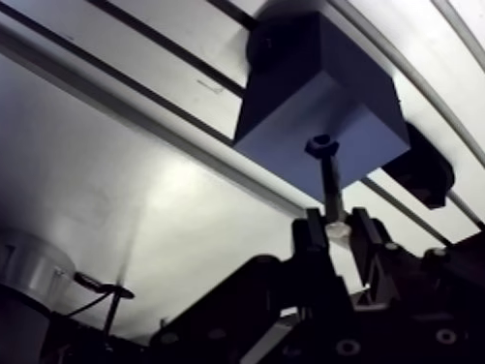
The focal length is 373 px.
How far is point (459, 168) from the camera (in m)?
0.310
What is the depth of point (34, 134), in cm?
30.4
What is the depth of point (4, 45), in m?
0.230
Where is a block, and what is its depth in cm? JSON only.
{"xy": [321, 101], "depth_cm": 18.5}
